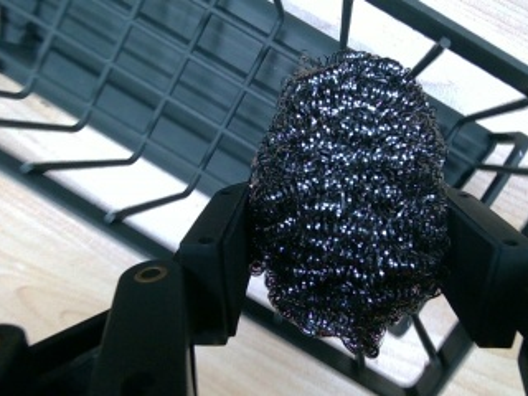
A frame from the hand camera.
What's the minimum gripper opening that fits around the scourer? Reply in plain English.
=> 4.4 centimetres
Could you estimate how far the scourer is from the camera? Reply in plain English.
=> The depth is 7.1 centimetres.
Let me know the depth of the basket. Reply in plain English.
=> Roughly 16.6 centimetres from the viewpoint.
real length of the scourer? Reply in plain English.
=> I'd put the scourer at 6.6 centimetres.
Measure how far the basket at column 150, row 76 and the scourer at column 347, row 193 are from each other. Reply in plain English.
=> 13.7 centimetres
